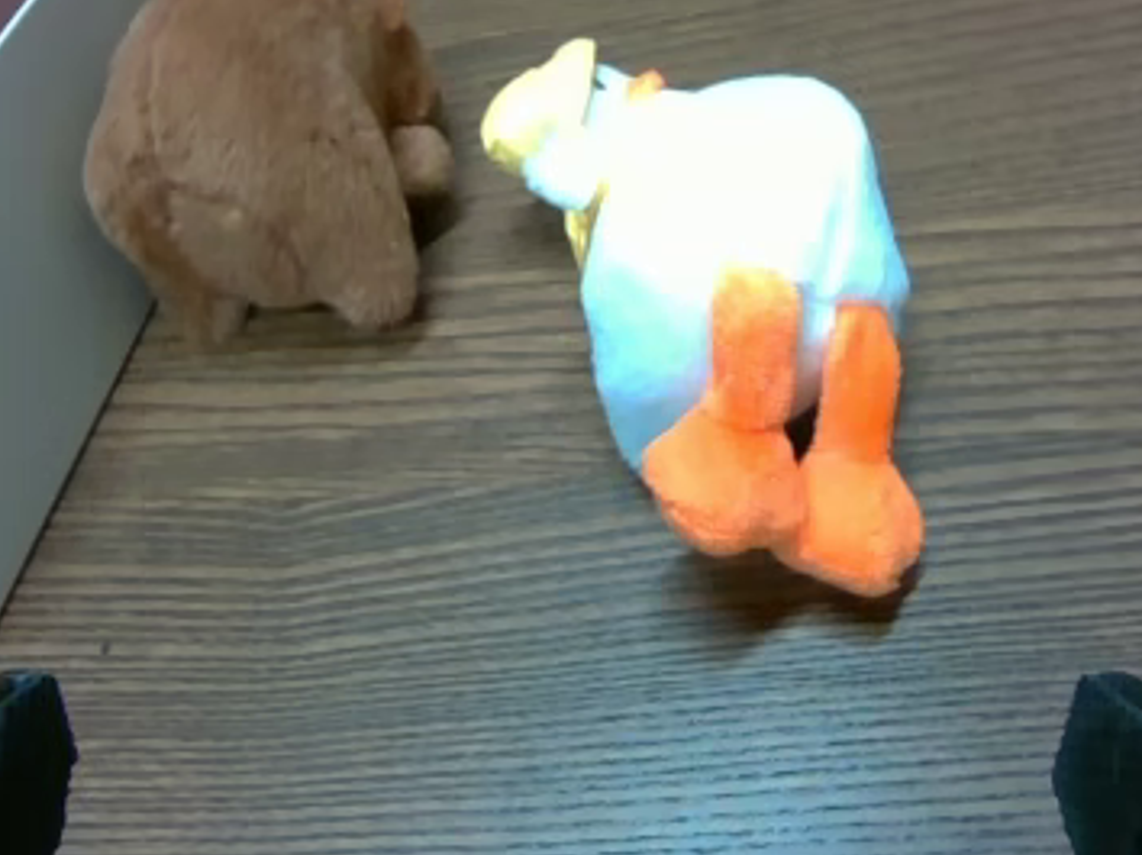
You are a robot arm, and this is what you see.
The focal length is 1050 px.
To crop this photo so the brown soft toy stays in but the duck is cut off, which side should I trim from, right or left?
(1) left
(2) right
(2)
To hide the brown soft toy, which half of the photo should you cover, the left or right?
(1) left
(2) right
(1)
